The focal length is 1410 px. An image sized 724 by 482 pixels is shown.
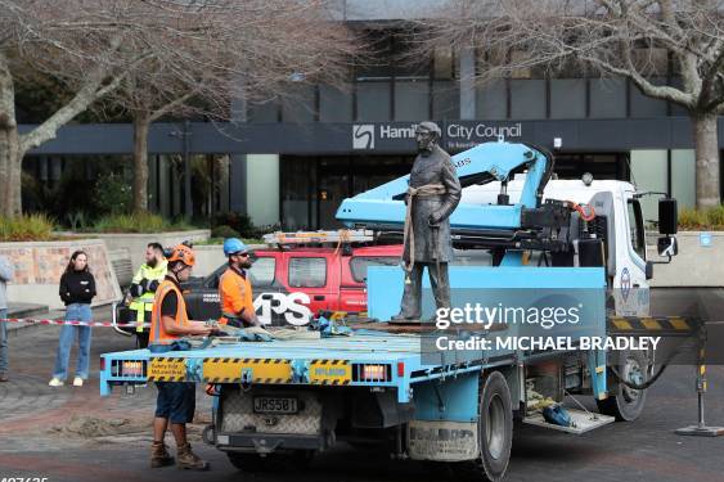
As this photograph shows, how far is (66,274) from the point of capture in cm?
1697

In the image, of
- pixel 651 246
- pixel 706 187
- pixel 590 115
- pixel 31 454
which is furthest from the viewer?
pixel 590 115

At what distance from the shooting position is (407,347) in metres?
10.1

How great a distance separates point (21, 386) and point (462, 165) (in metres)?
6.42

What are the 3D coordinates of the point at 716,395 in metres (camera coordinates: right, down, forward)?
(4.07, 1.77, 16.24)

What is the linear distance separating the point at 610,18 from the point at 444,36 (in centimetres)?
482

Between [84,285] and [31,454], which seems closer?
[31,454]

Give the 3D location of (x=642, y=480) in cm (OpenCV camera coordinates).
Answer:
(216, 184, 1092)

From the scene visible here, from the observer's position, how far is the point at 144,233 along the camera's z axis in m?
35.8

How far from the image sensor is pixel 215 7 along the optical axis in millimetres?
23069

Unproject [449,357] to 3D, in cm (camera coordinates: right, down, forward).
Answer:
(61, 81, 983)

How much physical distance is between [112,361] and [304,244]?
8807mm

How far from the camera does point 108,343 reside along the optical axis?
22.5 m

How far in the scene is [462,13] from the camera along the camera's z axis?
34.5 metres

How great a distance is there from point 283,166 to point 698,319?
3760 cm

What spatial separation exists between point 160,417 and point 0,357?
22.3 ft

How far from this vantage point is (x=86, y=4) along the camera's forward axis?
22.9 m

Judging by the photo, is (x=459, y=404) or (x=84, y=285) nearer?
(x=459, y=404)

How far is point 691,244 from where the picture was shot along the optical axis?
34.0 metres

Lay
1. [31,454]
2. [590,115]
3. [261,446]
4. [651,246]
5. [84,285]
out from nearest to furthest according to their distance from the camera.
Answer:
[261,446]
[31,454]
[84,285]
[651,246]
[590,115]

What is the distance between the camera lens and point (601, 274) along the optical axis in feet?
40.3

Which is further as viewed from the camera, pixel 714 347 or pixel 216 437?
pixel 714 347

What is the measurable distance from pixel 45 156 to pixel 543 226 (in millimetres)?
37027
